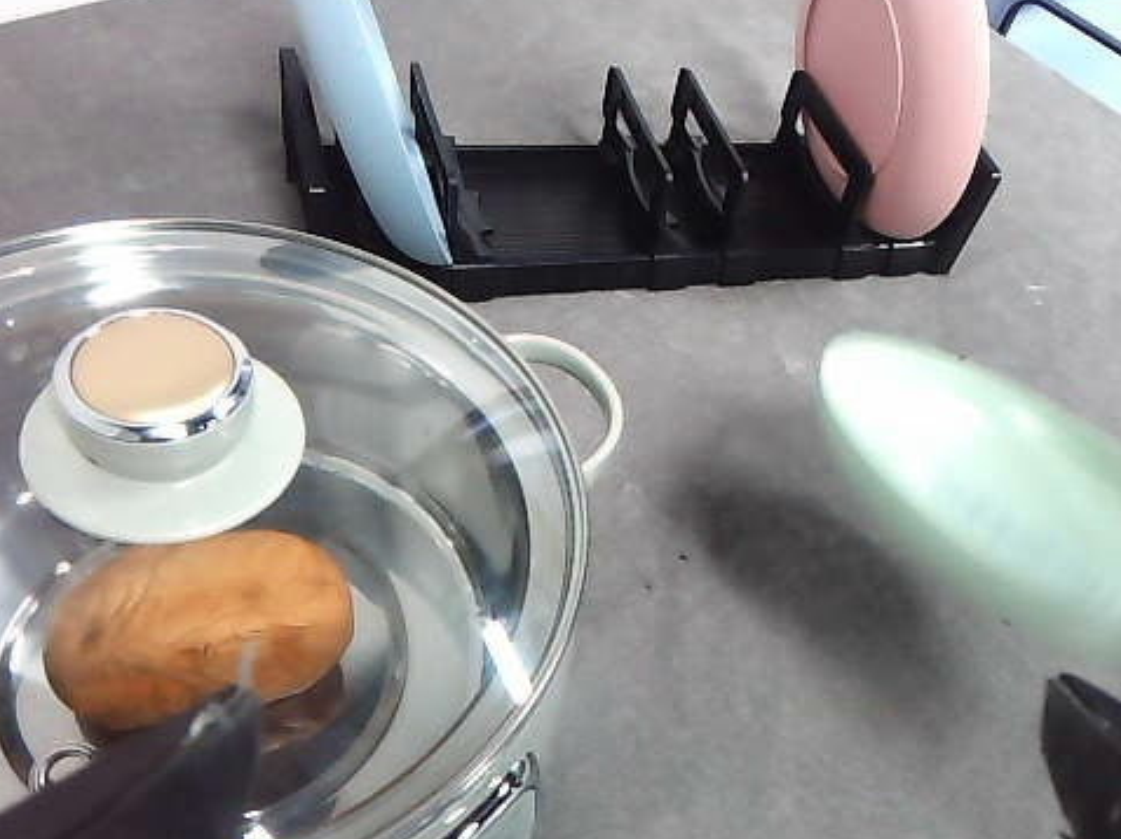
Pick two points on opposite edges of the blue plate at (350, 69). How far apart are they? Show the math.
Physical span: about 3.4 cm
Opposite edges: (320, 92), (391, 67)
Span in the image = sqrt((391 - 320)^2 + (92 - 67)^2) = 75 px
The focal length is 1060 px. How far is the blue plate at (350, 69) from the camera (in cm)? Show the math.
Depth = focal length * physical span / span in the image = 1060 * 3.4 / 75 = 48.1 cm
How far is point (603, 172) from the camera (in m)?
0.687
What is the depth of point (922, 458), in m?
0.441
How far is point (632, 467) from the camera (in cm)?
54.6
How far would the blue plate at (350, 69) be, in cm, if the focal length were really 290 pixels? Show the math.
Depth = focal length * physical span / span in the image = 290 * 3.4 / 75 = 13.1 cm
